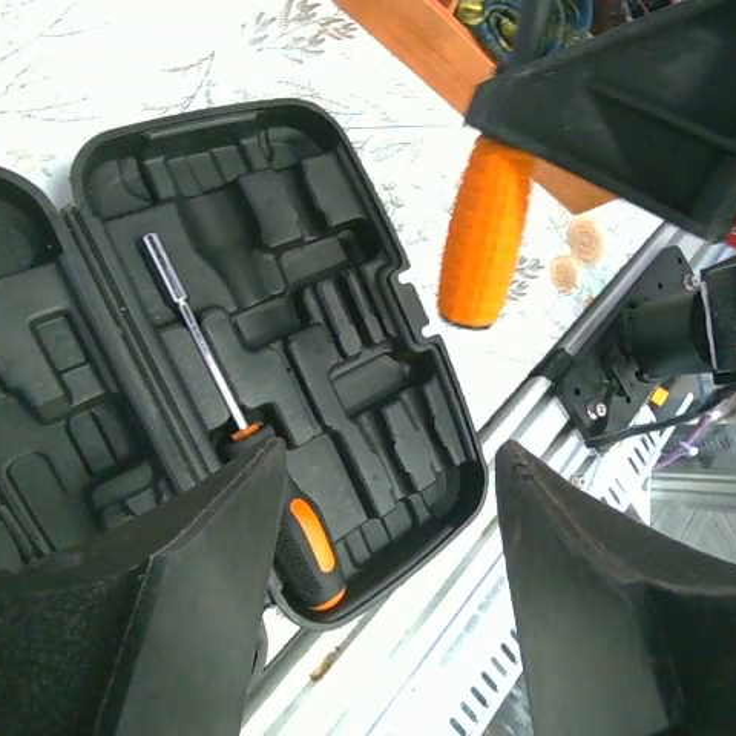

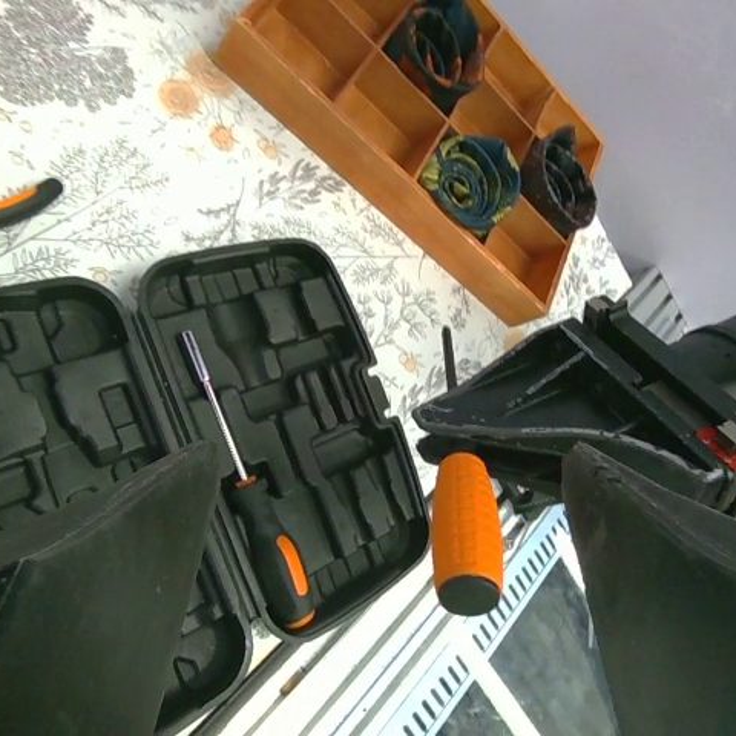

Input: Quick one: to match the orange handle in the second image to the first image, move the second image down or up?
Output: Up
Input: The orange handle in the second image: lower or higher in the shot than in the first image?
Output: Lower
